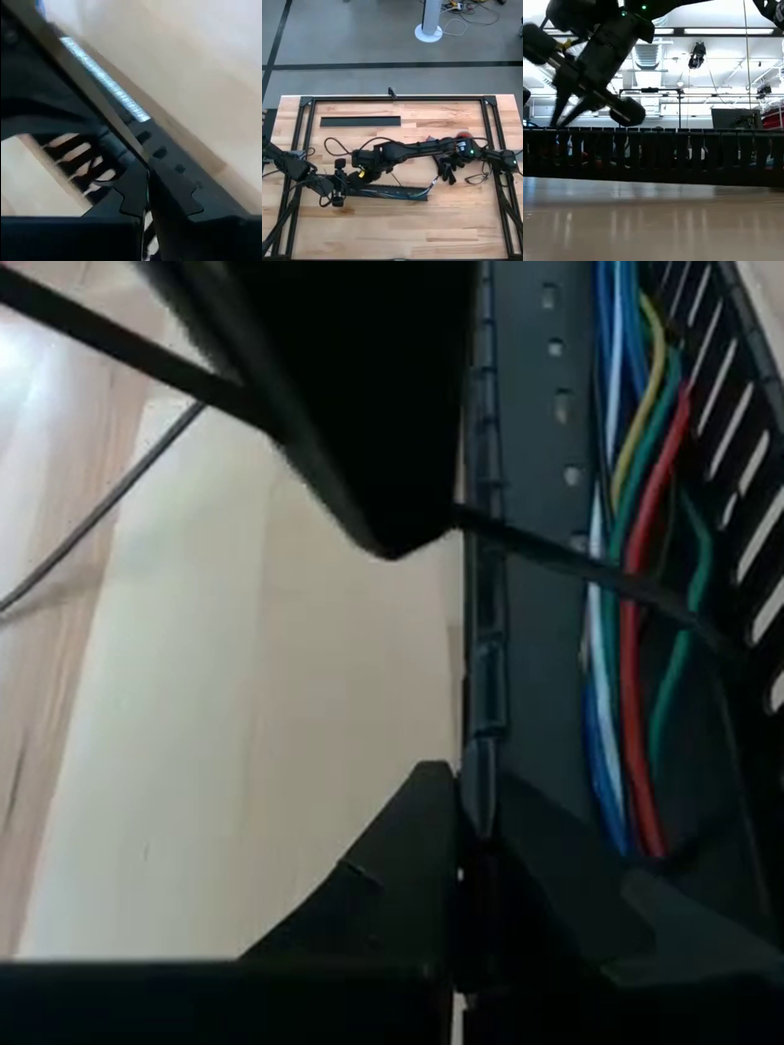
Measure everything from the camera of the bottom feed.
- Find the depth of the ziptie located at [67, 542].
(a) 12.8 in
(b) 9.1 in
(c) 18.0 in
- b
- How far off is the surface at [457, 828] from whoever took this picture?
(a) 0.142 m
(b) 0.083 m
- b
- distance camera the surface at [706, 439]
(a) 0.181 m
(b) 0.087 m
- a
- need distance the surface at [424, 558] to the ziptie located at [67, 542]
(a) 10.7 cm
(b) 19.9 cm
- a
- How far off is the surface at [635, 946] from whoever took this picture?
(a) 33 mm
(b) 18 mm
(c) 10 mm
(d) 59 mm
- d
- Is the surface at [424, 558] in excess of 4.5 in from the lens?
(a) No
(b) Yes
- b
